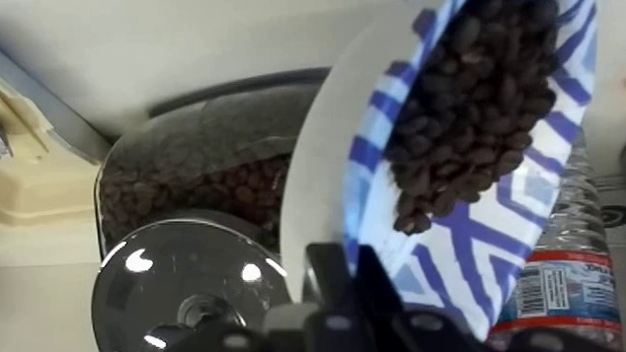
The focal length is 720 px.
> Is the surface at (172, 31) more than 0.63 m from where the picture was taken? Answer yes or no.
No
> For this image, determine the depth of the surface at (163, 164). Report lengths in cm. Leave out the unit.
38.0
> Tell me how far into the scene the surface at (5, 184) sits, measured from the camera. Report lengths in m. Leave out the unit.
0.528
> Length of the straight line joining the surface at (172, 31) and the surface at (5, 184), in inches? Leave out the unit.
9.3
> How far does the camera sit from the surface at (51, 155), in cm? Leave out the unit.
47.3
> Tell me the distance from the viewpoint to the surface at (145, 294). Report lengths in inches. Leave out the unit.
14.1
